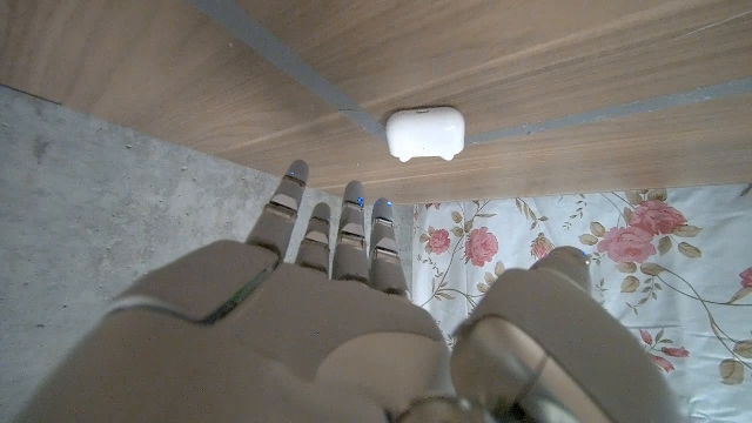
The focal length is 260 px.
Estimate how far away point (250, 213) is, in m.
0.368
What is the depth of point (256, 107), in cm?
20.7
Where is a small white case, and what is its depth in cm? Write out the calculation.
Location: (424, 129)
Edge pixels: (387, 135), (464, 133)
Span in the image = sqrt((464 - 387)^2 + (135 - 133)^2) = 77 px
Real span: about 5.7 cm
Distance = focal length * real span / span in the image = 260 * 5.7 / 77 = 19.2 cm
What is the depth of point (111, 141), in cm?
25.1
